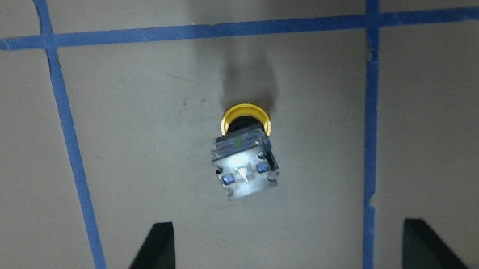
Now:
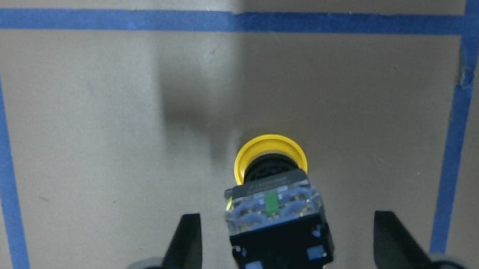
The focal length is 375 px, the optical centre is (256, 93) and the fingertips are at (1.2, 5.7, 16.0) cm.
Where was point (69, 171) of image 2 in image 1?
[113, 137]
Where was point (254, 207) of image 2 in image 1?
[227, 145]
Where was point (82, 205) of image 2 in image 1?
[123, 160]
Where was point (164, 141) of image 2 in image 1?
[173, 113]
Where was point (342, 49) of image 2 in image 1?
[285, 43]
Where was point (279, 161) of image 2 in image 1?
[246, 120]
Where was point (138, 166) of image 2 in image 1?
[158, 131]
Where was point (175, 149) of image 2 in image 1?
[181, 118]
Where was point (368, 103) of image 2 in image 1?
[308, 78]
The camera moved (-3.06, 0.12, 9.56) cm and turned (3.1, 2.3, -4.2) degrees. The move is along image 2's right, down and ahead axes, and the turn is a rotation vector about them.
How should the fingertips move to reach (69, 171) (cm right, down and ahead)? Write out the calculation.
Match in image 1: (113, 137)
Lens distortion: small
Without the rotation = (113, 137) rotated by (-3.1, -2.3, 4.2) degrees = (91, 147)
Shift in y = 147 - 171 = -24 px
Pixels from centre = 147 - 93 = 54 px
Depth = (focal length * move down - pixels from centre * move ahead) / shift = (375 * 0.12 - 54 * 9.56) / (-24) = (45 - 516.24) / (-24) = -471.24 / (-24) = 19.6 cm
Right of the camera = (x - centre x) * depth / focal length = (69 - 256) * 19.6 / 375 = -9.8 cm
Down from the camera = (y - centre y) * depth / focal length = (171 - 93) * 19.6 / 375 = 4.1 cm
Offset = (right, down, depth) - fingertips = (-9.8, 4.1, 19.6) - (1.2, 5.7, 16.0) = (-11.0, -1.6, 3.6) cm
Between the fingers? no
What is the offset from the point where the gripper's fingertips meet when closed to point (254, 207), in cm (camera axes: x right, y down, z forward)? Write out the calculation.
Match in image 1: (227, 145)
Lens distortion: small
Without the rotation = (227, 145) rotated by (-3.1, -2.3, 4.2) degrees = (207, 163)
Shift in x = 207 - 254 = -47 px
Pixels from centre = 207 - 256 = -49 px
Depth = (focal length * move right - pixels from centre * move ahead) / shift = (375 * (-3.06) - (-49) * 9.56) / (-47) = (-1147.5 - (-468.44)) / (-47) = -679.06 / (-47) = 14.4 cm
Right of the camera = (x - centre x) * depth / focal length = (254 - 256) * 14.4 / 375 = -0.1 cm
Down from the camera = (y - centre y) * depth / focal length = (207 - 93) * 14.4 / 375 = 4.4 cm
Offset = (right, down, depth) - fingertips = (-0.1, 4.4, 14.4) - (1.2, 5.7, 16.0) = (-1.3, -1.3, -1.6) cm
Between the fingers? maybe
